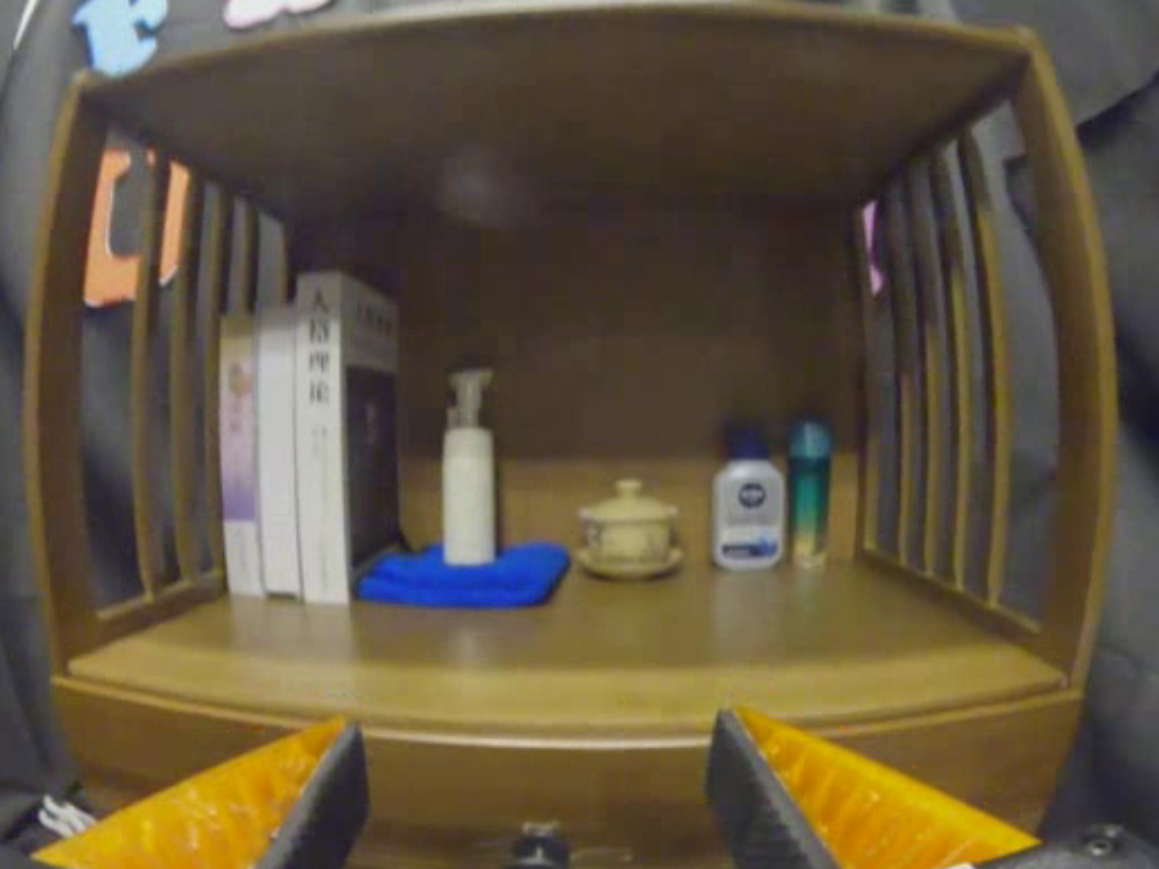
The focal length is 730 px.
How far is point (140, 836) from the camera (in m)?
0.083
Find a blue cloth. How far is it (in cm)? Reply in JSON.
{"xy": [412, 580], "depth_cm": 51.4}
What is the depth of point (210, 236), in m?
0.511
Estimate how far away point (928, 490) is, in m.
0.471
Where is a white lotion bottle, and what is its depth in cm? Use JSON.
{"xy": [472, 445], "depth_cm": 61.2}
